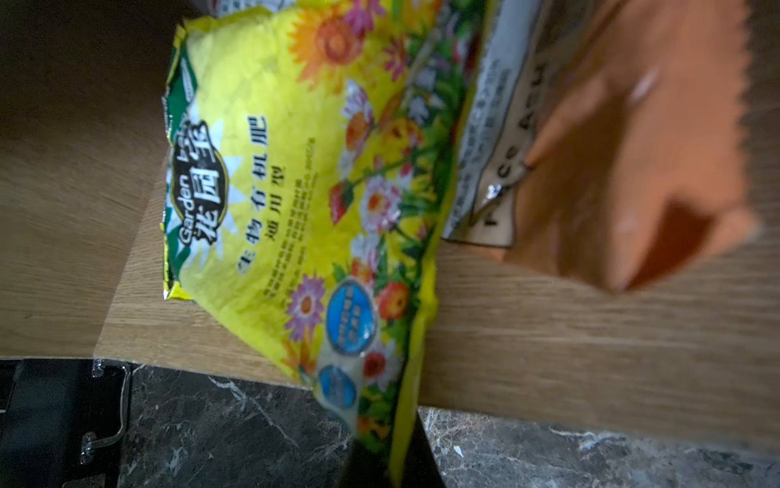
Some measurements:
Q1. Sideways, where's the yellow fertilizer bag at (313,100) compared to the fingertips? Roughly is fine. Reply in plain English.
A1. Looks like 2 centimetres left.

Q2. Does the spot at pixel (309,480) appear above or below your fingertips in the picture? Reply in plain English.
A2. The spot at pixel (309,480) appears below the fingertips in the picture.

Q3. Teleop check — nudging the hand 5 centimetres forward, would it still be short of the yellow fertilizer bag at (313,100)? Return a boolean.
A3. False

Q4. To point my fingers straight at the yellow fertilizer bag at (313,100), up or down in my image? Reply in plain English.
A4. Go up.

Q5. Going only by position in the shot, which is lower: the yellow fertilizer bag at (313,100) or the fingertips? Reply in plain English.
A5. In the shot, the fingertips appear lower than the yellow fertilizer bag at (313,100).

